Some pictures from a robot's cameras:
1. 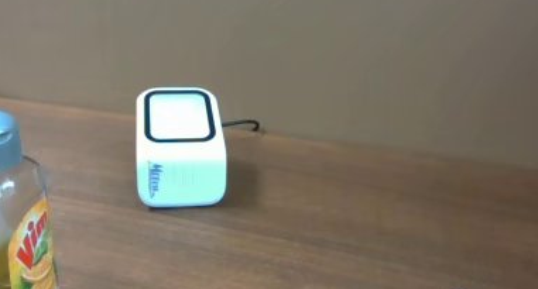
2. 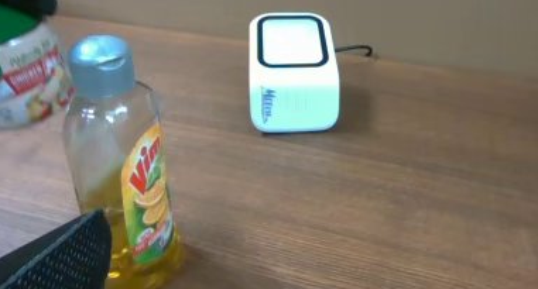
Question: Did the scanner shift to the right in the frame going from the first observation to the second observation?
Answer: Yes.

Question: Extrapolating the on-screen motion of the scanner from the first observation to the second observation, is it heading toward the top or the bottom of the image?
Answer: The top.

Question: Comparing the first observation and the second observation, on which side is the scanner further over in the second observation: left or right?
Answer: Right.

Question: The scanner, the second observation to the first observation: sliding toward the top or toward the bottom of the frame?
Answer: Toward the bottom.

